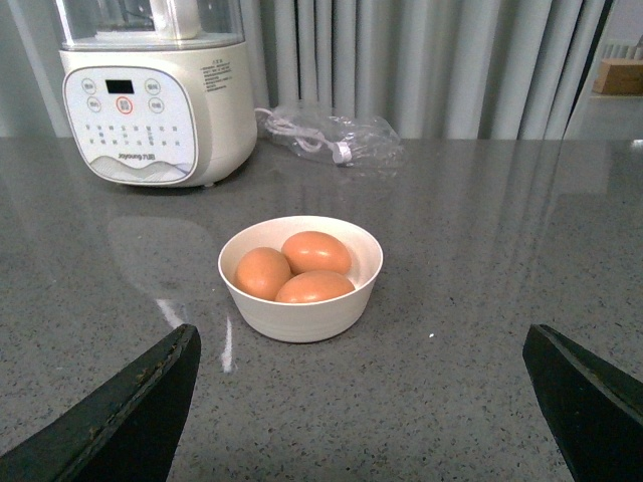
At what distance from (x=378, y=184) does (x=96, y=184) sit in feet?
1.260

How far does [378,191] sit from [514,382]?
0.312 meters

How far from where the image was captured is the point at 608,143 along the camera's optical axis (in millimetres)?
676

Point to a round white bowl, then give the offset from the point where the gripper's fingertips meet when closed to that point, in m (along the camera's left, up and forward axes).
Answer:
[302, 312], offset (0.020, -0.019, 0.150)

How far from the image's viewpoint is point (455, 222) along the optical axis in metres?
0.439

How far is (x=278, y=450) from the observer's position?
0.213 meters

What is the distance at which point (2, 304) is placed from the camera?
1.057ft

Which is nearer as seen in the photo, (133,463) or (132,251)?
(133,463)

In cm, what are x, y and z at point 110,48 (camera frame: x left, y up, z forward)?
(22.5, 20.9, 41.9)

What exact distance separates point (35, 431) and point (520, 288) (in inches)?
13.87

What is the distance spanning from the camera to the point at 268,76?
70.6 cm

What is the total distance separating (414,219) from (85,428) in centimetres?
41.0

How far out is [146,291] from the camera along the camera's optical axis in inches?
13.20

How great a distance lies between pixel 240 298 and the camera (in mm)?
265

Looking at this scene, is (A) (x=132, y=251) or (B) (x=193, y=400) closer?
(B) (x=193, y=400)

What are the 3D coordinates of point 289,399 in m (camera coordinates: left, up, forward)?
(0.020, -0.093, 0.241)

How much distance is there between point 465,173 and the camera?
570 mm

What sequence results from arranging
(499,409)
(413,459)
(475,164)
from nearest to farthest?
(413,459) < (499,409) < (475,164)
